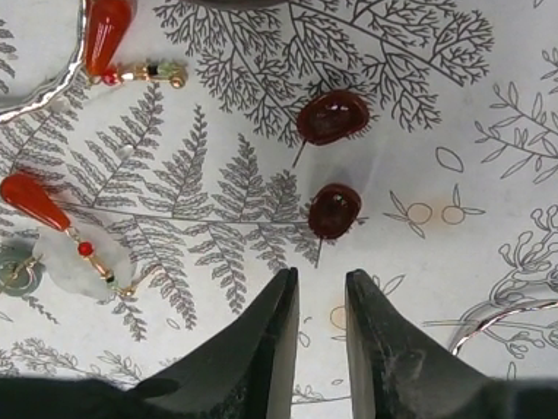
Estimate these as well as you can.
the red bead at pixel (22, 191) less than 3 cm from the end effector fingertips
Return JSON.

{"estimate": false}

